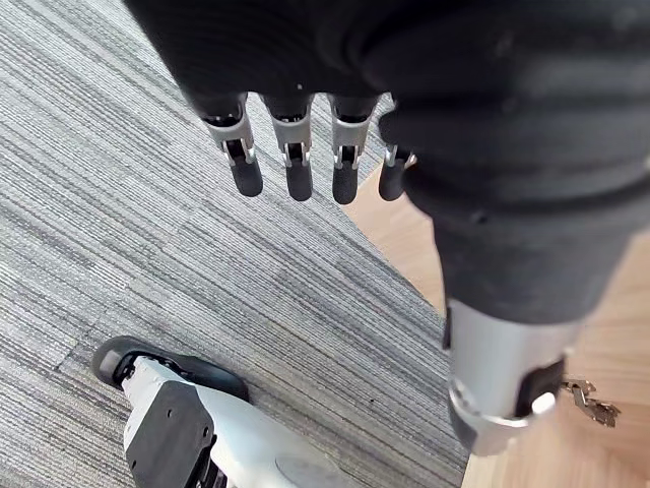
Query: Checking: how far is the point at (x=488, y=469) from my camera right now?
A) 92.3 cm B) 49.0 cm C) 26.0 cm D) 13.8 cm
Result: B) 49.0 cm
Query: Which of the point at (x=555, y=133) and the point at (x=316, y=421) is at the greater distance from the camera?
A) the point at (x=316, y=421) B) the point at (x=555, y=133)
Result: A) the point at (x=316, y=421)
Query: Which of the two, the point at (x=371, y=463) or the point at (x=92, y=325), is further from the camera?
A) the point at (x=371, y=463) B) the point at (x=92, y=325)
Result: A) the point at (x=371, y=463)
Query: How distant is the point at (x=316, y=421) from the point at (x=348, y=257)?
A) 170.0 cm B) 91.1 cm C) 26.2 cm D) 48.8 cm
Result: C) 26.2 cm
